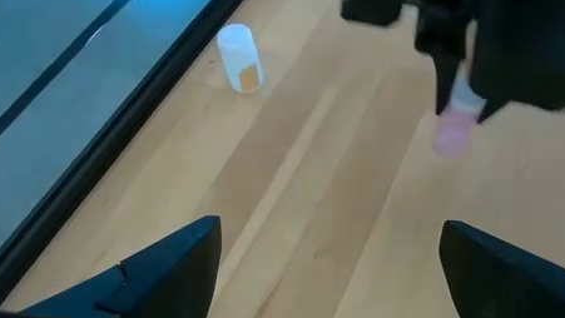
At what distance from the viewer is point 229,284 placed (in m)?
0.314

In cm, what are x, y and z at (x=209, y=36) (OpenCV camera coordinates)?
(-8.0, -13.5, 45.5)

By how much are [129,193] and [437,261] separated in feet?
0.880

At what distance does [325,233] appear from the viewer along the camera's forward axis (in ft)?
1.065

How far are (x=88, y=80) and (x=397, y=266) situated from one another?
1735mm

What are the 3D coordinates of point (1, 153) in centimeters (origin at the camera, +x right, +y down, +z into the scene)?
(-107.6, -2.1, 157.8)

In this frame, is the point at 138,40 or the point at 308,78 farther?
the point at 138,40

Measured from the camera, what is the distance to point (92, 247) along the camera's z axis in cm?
34.5

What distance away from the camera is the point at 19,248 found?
0.338m

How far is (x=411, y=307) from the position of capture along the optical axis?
0.287 meters

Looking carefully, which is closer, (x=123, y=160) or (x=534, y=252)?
(x=534, y=252)

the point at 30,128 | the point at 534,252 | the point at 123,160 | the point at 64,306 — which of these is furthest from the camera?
the point at 30,128

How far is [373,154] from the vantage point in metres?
0.357

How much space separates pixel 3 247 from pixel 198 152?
177 millimetres

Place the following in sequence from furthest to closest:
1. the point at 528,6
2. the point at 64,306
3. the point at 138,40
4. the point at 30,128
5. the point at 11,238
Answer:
the point at 138,40 > the point at 30,128 > the point at 11,238 > the point at 528,6 > the point at 64,306

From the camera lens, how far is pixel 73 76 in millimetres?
1748

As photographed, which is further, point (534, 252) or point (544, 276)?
point (534, 252)

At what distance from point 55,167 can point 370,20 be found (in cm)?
156.7

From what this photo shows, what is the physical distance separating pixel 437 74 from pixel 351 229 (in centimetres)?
13.8

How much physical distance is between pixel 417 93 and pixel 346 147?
91mm

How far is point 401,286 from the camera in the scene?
296 mm

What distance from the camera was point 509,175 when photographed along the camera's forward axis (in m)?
0.329

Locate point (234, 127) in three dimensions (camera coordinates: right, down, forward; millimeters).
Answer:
(-45, -30, 392)
